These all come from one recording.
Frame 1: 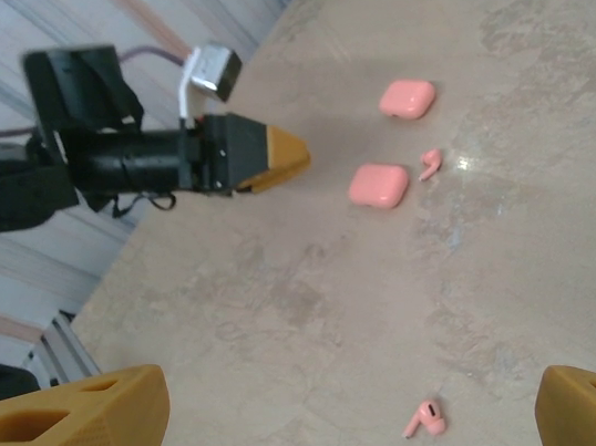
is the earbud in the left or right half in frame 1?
right
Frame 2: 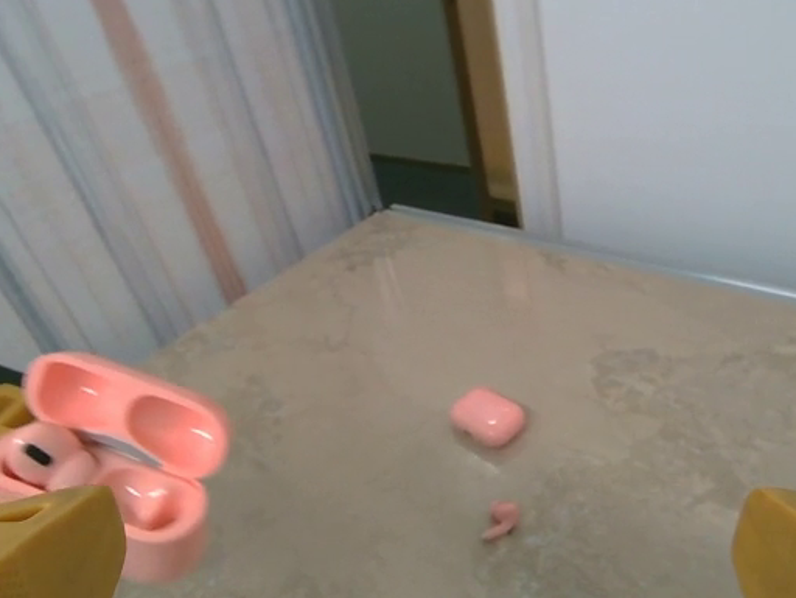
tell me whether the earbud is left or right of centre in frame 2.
left
